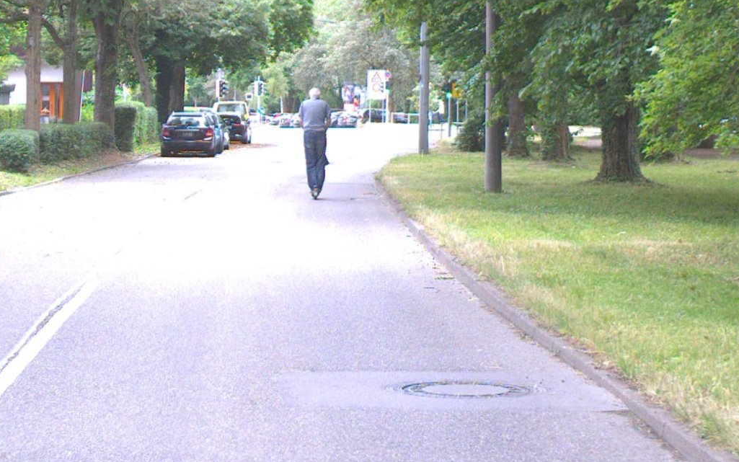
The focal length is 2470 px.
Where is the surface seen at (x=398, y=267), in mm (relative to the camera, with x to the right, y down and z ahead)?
(290, 363, 24703)

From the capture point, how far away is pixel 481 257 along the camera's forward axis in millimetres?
24019

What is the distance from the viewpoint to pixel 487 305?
2001cm

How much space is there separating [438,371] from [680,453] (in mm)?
3379

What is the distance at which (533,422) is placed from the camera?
12.3 metres

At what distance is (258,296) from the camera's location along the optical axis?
20342mm

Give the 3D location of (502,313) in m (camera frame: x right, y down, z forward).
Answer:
(1.03, 0.64, 19.19)

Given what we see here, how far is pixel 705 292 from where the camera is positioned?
18918mm

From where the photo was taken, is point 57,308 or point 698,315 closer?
point 698,315

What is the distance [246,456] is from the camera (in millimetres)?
10963

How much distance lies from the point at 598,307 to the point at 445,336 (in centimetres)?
109

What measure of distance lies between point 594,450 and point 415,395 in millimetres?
2094

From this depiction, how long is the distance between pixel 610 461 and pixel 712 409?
99cm

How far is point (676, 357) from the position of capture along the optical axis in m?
14.0

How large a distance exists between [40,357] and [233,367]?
1.33 m

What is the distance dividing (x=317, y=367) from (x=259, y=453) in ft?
11.8

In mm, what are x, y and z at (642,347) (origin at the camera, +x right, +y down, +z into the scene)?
(1587, 674, 14492)

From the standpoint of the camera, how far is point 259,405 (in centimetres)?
1274

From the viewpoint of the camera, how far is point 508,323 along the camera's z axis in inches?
718
